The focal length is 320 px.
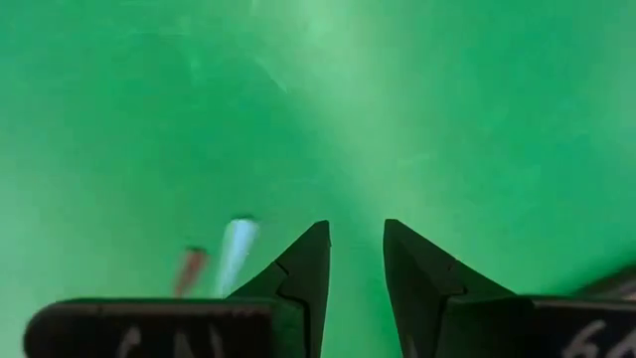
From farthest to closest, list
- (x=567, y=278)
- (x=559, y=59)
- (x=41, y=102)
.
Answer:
(x=567, y=278)
(x=559, y=59)
(x=41, y=102)

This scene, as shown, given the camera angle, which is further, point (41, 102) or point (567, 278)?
point (567, 278)

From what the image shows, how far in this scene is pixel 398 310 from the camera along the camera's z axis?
0.286ft

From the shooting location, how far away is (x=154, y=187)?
25.8cm

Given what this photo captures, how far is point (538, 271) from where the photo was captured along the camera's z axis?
33.4 cm

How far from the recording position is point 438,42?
0.261 meters

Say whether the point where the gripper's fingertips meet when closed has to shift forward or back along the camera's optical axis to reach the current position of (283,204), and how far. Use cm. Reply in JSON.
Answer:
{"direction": "forward", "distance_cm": 16.8}

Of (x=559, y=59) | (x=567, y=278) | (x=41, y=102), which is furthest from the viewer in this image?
(x=567, y=278)

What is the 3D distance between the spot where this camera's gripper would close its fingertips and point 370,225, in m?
0.189

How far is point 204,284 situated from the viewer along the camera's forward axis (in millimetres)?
285

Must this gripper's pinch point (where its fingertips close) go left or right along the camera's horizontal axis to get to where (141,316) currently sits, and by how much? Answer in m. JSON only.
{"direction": "left", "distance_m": 0.030}

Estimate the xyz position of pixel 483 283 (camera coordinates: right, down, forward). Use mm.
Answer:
(33, 21, 65)

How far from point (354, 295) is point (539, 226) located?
0.198m

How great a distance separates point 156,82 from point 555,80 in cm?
33.5

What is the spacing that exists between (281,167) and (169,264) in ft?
0.421

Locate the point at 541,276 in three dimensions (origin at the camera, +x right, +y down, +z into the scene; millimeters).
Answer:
(233, 102, 336)

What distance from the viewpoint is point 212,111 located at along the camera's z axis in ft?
0.820

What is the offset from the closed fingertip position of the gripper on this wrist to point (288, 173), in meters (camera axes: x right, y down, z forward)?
(-0.037, -0.024, 0.162)

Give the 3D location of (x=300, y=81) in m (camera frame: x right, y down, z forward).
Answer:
(-0.016, -0.078, 0.254)

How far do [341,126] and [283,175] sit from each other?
0.207 feet

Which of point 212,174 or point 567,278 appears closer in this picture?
point 212,174

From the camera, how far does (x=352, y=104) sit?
0.264 m

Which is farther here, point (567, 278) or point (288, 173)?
point (567, 278)

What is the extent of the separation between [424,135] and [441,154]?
24 millimetres

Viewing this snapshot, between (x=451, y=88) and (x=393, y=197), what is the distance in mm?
106

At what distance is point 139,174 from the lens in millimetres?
253

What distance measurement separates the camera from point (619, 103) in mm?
297
